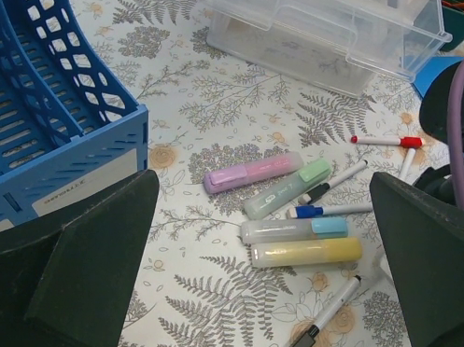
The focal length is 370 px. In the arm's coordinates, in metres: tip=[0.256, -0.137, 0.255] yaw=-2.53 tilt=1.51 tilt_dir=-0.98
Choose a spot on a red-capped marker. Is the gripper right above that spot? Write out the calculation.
Red-capped marker: pixel (410, 141)
Going straight down, the gripper lands at: (193, 301)
Error right in the image ~ 0.266 m
Error up in the image ~ 0.215 m
Image right, in the arm's axes = (cos(yaw), sin(yaw)) = (cos(-2.53), sin(-2.53)) = (-0.819, -0.574)
Image up, in the arm's axes = (-sin(yaw), cos(yaw)) = (0.574, -0.819)
Move = error right * image right + error up * image up = 0.266 * (-0.819, -0.574) + 0.215 * (0.574, -0.819) = (-0.094, -0.329) m
New position = tip + move = (0.256, -0.137) + (-0.094, -0.329) = (0.162, -0.466) m
Distance to move = sqrt((-0.094)**2 + (-0.329)**2) = 0.342 m
Lined up (within 0.02 m)? 0.342 >= 0.02, so no
